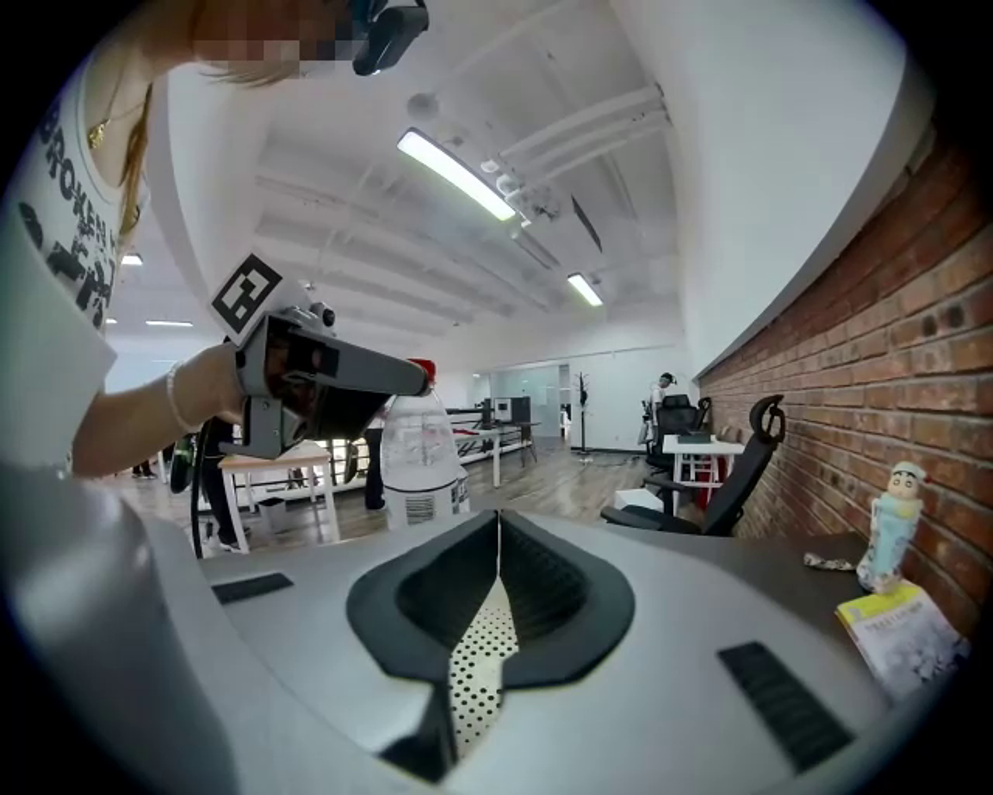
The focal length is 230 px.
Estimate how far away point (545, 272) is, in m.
3.932
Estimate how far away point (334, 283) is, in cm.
351.7
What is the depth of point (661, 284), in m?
3.475
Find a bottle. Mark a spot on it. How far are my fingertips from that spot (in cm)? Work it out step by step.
Where the fingertips would meet: pixel (486, 505), depth ≈ 10.7 cm
Bottle: pixel (422, 468), depth ≈ 17.6 cm
Ahead = object depth - fingertip depth = 17.6 - 10.7 = 6.9 cm
Right of the fingertips ≈ -5.5 cm
Down from the fingertips ≈ 0.4 cm
Distance = sqrt(ahead^2 + right^2 + down^2) = sqrt(6.9^2 + (-5.5)^2 + 0.4^2) = 8.8 cm
